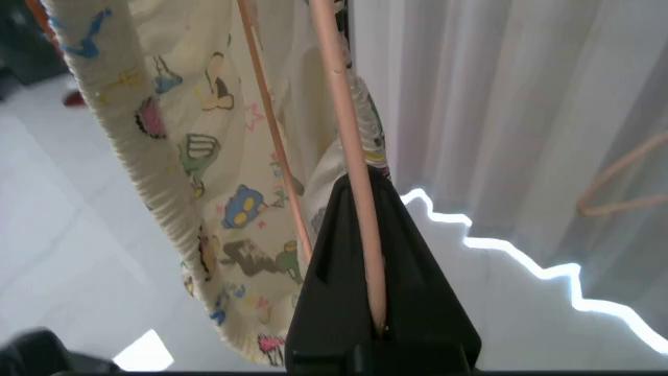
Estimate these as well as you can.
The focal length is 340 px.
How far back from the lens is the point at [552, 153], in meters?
Around 0.922 meters.
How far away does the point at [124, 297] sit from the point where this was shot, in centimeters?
Around 122.3 centimeters.
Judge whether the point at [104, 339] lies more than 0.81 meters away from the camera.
Yes.
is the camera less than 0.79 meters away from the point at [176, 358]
No.
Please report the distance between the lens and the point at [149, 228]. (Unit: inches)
Around 56.6 inches.
